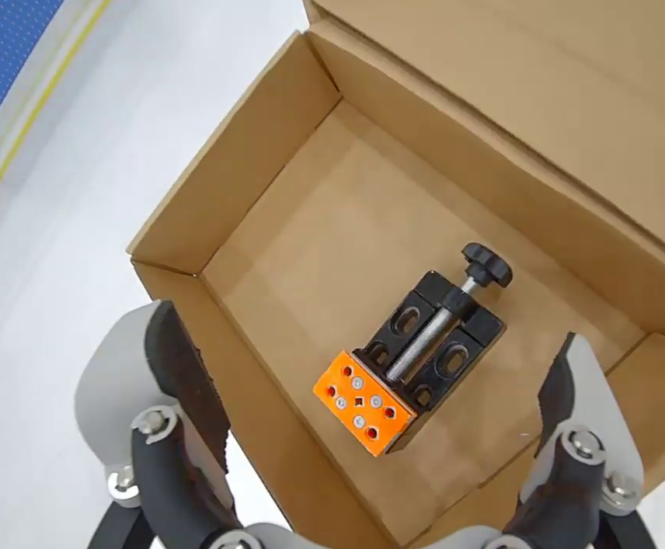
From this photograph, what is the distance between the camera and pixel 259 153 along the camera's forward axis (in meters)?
0.306

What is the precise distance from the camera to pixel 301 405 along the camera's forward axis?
0.272 meters

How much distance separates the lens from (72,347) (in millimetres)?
1605

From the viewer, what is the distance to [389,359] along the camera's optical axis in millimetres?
227

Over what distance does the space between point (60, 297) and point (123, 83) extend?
102.7 centimetres

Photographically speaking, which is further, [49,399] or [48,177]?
[48,177]

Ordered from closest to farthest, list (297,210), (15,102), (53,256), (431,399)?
(431,399)
(297,210)
(53,256)
(15,102)

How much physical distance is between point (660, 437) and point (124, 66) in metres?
2.316

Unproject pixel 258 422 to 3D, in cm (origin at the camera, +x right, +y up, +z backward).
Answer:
(-4.9, -9.8, -24.0)

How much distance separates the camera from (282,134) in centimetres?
30.8

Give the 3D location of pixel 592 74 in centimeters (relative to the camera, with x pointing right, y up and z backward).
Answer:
(13.3, 10.4, -18.6)

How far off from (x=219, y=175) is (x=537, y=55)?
8.80 inches

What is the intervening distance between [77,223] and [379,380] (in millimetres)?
1988

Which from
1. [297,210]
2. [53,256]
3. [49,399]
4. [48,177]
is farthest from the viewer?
[48,177]

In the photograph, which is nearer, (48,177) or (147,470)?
(147,470)

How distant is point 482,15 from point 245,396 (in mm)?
283

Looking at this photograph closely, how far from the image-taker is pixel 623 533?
2.52 inches

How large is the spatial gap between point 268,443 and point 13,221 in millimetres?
2518

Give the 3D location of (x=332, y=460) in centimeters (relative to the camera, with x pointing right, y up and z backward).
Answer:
(0.0, -13.0, -25.0)

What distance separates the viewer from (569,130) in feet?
0.566

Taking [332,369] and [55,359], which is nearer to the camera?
[332,369]

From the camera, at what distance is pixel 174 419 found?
8.2 cm

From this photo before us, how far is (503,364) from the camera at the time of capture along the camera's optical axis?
0.216m
